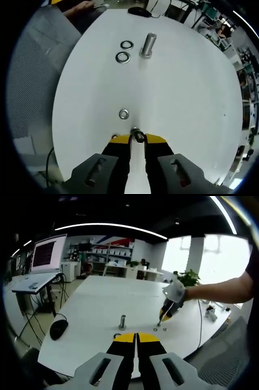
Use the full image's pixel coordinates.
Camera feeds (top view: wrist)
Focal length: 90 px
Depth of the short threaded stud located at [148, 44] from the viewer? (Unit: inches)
6.2 inches
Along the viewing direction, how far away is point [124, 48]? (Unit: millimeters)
197 millimeters
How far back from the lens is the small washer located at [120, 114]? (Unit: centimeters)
16.2 centimeters
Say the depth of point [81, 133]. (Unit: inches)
5.7 inches
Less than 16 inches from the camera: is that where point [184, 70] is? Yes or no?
Yes
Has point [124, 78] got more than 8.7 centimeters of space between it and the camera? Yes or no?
Yes
